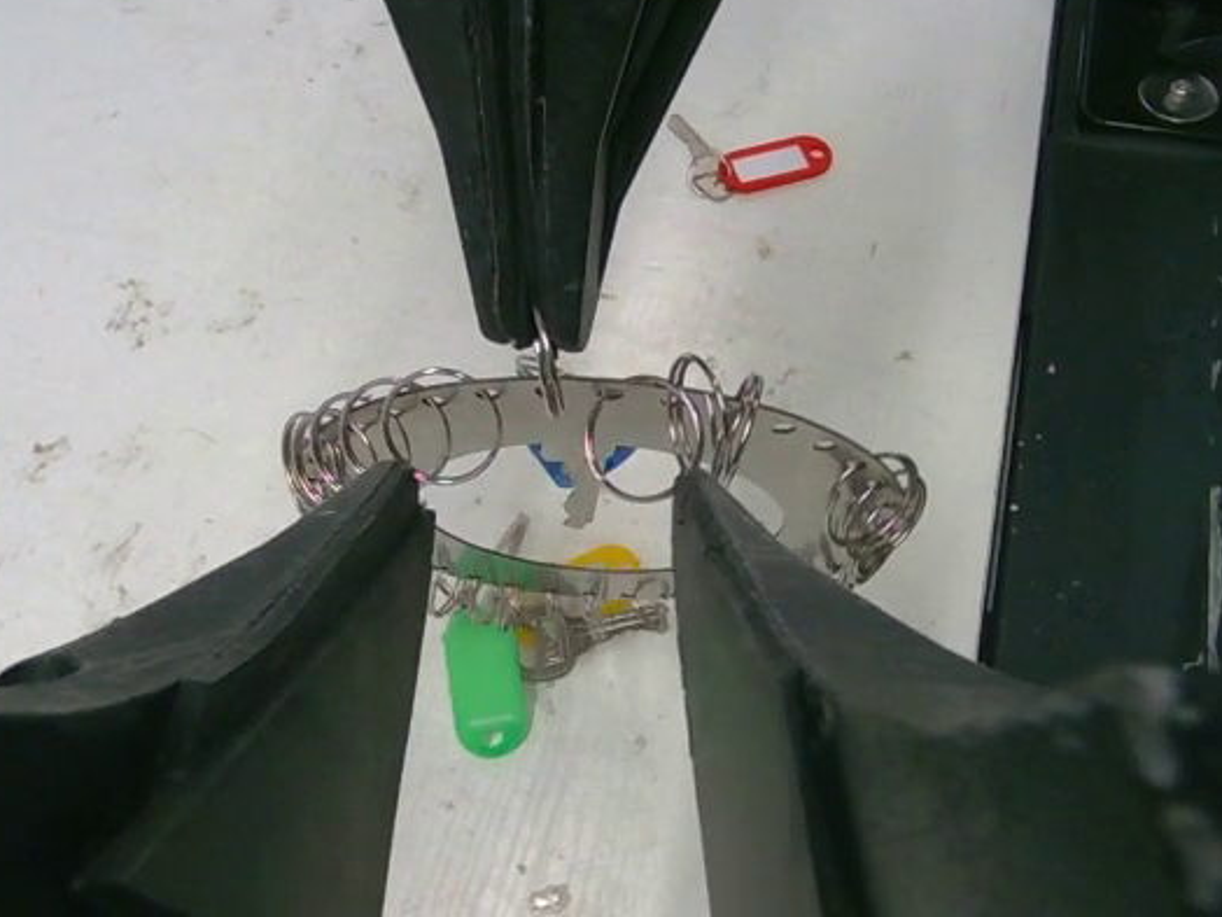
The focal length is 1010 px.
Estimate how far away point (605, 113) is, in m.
0.148
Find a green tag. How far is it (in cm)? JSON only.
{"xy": [483, 649], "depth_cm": 31.6}
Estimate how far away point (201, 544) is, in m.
0.370
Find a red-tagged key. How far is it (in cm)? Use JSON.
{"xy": [791, 159], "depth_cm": 42.5}
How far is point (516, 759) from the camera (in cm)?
31.8
